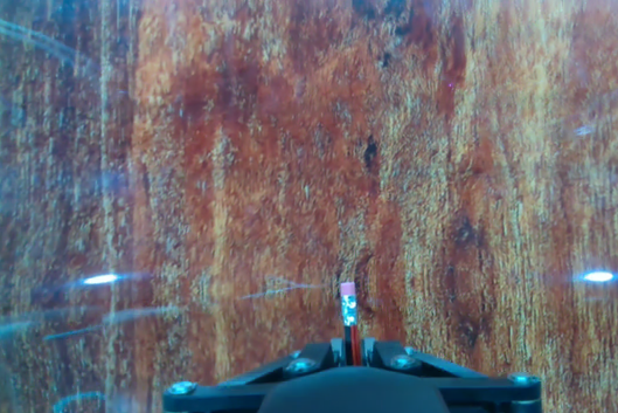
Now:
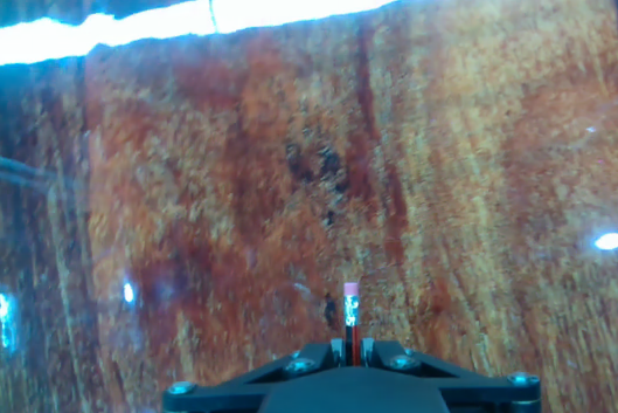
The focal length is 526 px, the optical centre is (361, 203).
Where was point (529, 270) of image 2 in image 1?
[576, 147]
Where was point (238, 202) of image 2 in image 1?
[295, 29]
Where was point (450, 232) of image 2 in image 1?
[504, 96]
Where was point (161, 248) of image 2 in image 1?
[209, 61]
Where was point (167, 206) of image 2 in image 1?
[222, 20]
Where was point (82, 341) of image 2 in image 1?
[113, 139]
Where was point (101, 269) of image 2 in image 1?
[144, 71]
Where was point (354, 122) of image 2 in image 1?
out of view
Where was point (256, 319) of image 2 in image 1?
[293, 149]
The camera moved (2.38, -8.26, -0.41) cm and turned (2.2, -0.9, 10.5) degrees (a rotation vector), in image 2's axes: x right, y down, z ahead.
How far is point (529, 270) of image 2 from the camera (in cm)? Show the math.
Match in image 1: (576, 147)
Lens distortion: small
Without the rotation = (576, 147) rotated by (-2.2, 0.9, -10.5) degrees = (573, 128)
Shift in y = 128 − 270 = -142 px
Pixels from centre = 128 − 203 = -75 px
Depth = (focal length × move down − pixels from centre × move ahead) ÷ shift = (526 × (-8.26) − (-75) × (-0.41)) ÷ (-142) = (-4344.76 − 30.75) ÷ (-142) = -4375.51 ÷ (-142) = 30.8 cm
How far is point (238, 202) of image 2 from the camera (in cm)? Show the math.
Match in image 1: (295, 29)
Lens distortion: small
Without the rotation = (295, 29) rotated by (-2.2, 0.9, -10.5) degrees = (276, 65)
Shift in y = 65 − 202 = -137 px
Pixels from centre = 65 − 203 = -138 px
Depth = (focal length × move down − pixels from centre × move ahead) ÷ shift = (526 × (-8.26) − (-138) × (-0.41)) ÷ (-137) = (-4344.76 − 56.58) ÷ (-137) = -4401.34 ÷ (-137) = 32.1 cm
